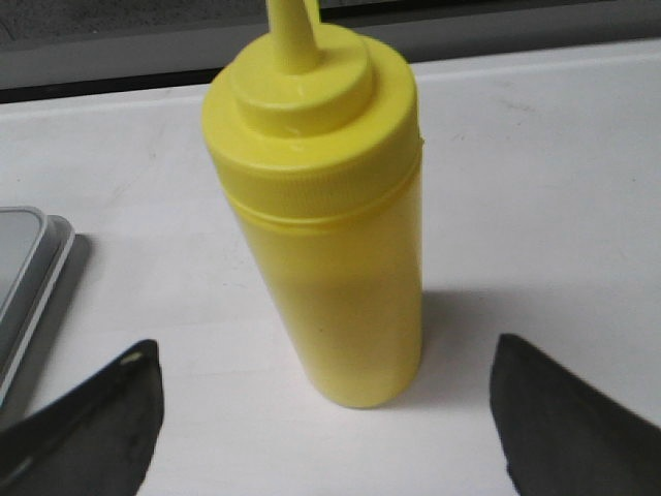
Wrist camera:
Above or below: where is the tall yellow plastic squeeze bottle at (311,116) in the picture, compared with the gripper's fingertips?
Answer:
Above.
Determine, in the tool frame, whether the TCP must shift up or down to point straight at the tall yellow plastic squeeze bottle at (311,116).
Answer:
Up.
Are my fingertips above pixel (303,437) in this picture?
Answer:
Yes.
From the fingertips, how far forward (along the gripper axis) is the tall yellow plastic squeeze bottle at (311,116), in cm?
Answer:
Roughly 3.2 cm.
